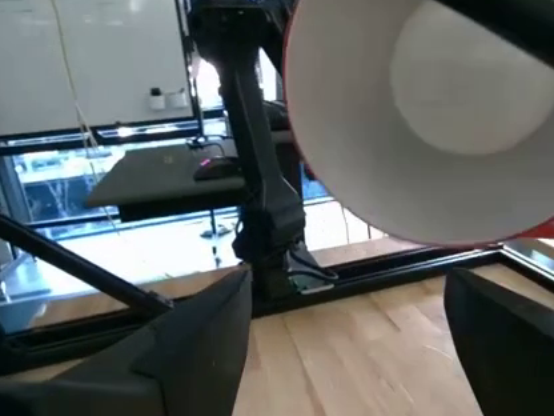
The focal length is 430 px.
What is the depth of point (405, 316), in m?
0.586
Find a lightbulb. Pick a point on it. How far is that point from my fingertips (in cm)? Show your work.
Where the fingertips would meet: at (352, 287), depth ≈ 10.9 cm
Lightbulb: at (473, 91), depth ≈ 16.8 cm
Ahead = object depth - fingertip depth = 16.8 - 10.9 = 5.9 cm
Right of the fingertips ≈ 5.3 cm
Down from the fingertips ≈ -6.6 cm
Total distance = √(ahead² + right² + down²) = √(5.9² + 5.3² + (-6.6)²) = 10.3 cm
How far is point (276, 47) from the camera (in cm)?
48.9
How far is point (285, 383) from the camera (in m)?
0.479
